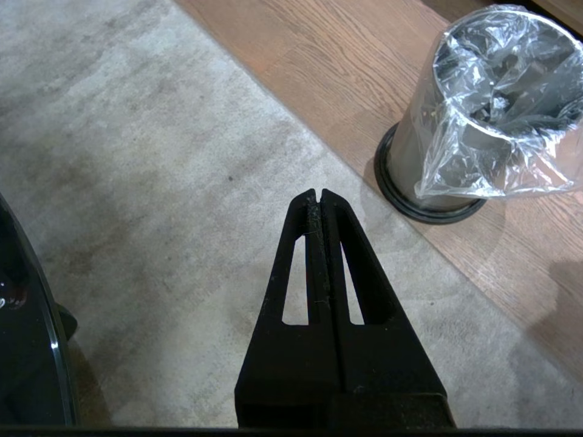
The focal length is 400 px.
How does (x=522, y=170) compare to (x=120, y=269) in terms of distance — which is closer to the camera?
(x=522, y=170)

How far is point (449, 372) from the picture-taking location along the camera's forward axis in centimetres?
68.6

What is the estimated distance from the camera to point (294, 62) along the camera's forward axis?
0.896m

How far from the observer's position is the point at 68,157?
0.821 meters

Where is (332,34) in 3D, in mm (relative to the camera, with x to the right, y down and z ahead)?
(94, -423, 920)

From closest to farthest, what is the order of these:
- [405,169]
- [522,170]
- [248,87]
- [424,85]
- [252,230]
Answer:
[522,170] → [424,85] → [405,169] → [252,230] → [248,87]

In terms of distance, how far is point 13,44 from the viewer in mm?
909

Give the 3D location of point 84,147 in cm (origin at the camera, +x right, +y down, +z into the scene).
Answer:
(-43.9, -15.0, 82.7)

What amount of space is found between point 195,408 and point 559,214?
0.773 meters

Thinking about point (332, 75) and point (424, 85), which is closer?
point (424, 85)

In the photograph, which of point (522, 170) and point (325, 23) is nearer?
point (522, 170)

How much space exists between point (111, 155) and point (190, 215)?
0.223 m

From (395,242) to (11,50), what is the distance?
964mm

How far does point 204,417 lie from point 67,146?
61.4cm

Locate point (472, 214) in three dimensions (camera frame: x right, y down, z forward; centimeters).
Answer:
(34.9, -0.6, 76.9)

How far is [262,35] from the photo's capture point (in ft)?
3.019

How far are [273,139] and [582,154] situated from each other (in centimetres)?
53.0

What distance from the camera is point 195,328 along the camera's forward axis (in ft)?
2.357

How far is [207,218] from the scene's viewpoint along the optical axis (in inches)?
30.57

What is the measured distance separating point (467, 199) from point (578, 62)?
265 millimetres

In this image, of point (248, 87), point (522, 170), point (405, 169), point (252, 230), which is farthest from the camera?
point (248, 87)

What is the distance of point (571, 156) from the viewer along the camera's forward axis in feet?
1.519

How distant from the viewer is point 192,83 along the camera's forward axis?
0.871m
